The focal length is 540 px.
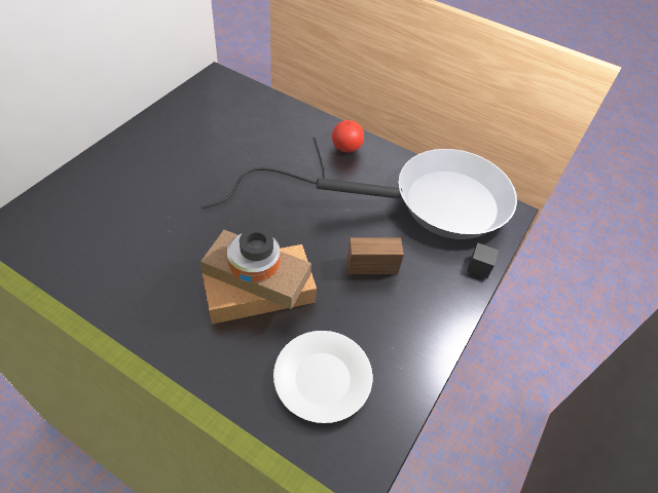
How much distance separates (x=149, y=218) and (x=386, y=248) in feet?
1.510

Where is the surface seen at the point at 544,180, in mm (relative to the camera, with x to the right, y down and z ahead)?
(557, -172, 1394)

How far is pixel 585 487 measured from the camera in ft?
3.305

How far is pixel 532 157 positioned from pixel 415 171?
40.4 centimetres

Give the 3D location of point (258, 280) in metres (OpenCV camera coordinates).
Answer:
(-0.113, 0.055, 0.864)

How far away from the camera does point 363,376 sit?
0.853 meters

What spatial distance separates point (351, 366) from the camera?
2.854 ft

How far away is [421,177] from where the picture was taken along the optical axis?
3.809 feet

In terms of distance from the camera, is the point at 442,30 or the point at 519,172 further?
the point at 519,172

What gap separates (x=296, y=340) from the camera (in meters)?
0.880

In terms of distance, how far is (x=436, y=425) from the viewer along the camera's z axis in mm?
1558

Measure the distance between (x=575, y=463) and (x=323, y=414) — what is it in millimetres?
654

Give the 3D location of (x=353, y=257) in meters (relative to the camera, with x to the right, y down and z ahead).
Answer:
(0.043, 0.019, 0.951)

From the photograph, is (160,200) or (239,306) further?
(160,200)

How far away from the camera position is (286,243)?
1027 millimetres

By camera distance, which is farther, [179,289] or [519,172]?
[519,172]

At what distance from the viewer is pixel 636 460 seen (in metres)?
0.852

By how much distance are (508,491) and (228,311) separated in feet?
3.366

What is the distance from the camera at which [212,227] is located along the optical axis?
3.410 feet

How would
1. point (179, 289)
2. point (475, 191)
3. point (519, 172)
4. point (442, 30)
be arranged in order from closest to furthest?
point (179, 289), point (475, 191), point (442, 30), point (519, 172)

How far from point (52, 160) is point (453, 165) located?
834 mm

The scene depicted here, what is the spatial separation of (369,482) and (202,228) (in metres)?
0.548

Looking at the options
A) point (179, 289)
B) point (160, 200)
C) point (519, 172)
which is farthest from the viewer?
point (519, 172)
